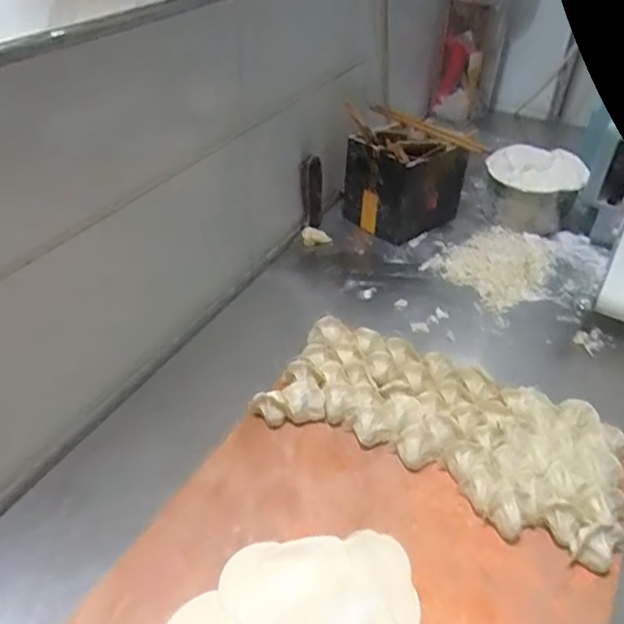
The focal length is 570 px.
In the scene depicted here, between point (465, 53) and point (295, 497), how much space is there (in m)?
1.003

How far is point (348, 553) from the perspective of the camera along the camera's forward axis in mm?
472

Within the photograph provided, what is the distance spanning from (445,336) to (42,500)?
0.475 metres

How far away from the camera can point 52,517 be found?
51.8cm

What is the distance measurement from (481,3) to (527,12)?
0.153m

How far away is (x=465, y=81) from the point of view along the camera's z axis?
3.847ft

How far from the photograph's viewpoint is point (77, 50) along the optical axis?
1.462 ft

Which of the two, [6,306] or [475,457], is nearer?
[6,306]

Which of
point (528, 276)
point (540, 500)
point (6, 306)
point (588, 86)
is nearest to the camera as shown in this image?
point (6, 306)

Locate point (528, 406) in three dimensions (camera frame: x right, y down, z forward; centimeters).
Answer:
(22.5, 9.8, 60.1)

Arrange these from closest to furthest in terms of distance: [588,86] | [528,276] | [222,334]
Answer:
1. [222,334]
2. [528,276]
3. [588,86]

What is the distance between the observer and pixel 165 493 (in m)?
0.539

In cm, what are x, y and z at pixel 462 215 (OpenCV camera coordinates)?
(24.9, -15.9, 94.7)

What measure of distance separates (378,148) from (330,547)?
55.6 centimetres

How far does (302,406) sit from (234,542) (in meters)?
0.144

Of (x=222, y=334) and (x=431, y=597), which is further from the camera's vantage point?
(x=222, y=334)

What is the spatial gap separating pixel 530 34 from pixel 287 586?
120.3cm

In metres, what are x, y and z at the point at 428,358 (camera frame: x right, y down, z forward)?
(0.129, 0.051, 0.640)

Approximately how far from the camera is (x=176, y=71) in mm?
687

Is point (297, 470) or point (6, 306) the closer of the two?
point (6, 306)

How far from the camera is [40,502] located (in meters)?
0.527

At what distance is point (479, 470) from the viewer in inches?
20.63

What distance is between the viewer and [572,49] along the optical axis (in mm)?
1212
